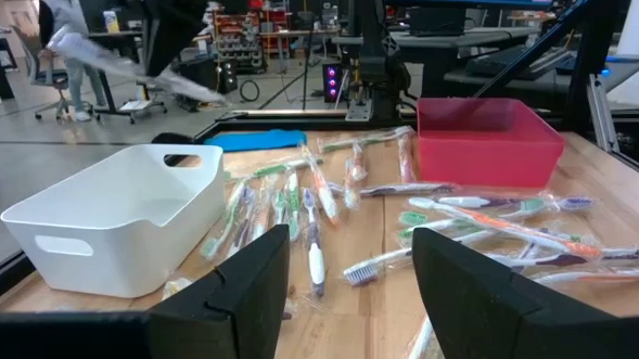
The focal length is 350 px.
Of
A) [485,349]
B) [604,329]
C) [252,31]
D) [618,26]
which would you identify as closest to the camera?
[604,329]

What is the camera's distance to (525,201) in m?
0.46

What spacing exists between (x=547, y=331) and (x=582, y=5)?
75.4 cm

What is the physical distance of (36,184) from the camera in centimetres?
225.4

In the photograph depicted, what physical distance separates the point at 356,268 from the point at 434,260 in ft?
0.87

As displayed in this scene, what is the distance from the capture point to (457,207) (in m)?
0.44

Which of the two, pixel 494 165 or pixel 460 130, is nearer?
pixel 494 165

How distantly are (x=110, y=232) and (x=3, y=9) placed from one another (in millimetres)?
5175

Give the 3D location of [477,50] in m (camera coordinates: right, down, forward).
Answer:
(0.511, -0.417, 1.127)

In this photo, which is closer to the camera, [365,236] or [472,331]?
[472,331]

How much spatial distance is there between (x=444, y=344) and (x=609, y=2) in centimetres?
74.0

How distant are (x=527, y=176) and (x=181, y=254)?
17.82 inches

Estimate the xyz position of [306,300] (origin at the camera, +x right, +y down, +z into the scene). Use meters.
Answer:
(-0.012, 0.111, 0.322)

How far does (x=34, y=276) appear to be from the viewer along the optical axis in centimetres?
38.0

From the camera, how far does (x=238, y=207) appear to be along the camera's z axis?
0.48 m

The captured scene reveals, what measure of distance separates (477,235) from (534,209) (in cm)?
10.8

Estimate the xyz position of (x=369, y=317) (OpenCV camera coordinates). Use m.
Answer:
(0.043, 0.118, 0.301)

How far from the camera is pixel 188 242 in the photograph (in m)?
0.37

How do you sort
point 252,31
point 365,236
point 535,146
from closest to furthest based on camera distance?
1. point 365,236
2. point 535,146
3. point 252,31

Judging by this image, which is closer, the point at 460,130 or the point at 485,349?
the point at 485,349

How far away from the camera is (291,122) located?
78.0 cm

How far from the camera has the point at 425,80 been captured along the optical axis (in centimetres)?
116.4

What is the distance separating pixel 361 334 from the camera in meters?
0.29
